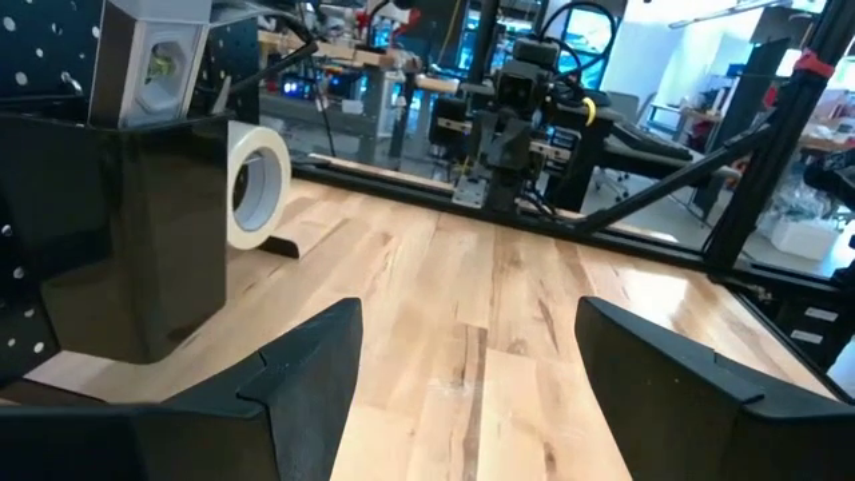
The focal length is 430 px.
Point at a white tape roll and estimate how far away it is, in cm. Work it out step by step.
Position in the image: (257, 144)
Edges: (257, 245), (260, 127)
Apparent size = sqrt((260 - 257)^2 + (245 - 127)^2) = 118 px
True size ≈ 11.3 cm
Depth = focal length * true size / apparent size = 430 * 11.3 / 118 = 41.2 cm
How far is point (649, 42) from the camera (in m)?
4.165
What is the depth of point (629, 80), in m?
4.300
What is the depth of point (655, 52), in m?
4.187
